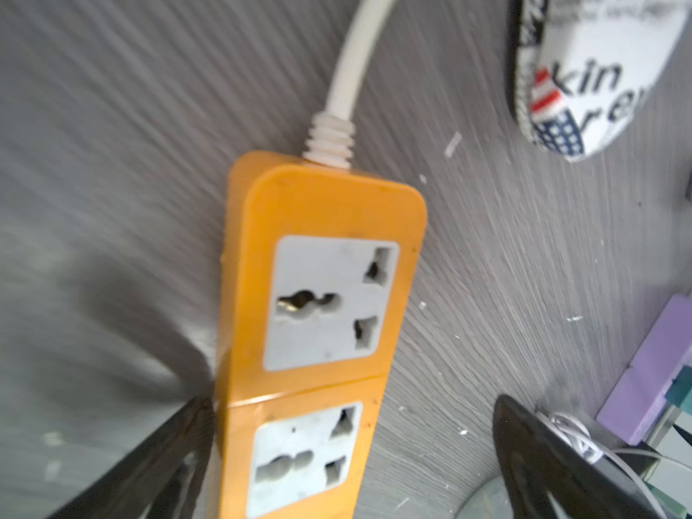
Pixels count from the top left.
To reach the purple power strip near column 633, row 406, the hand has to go right.
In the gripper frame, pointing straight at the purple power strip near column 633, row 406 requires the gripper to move down.
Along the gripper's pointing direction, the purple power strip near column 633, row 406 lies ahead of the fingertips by 13.6 cm.
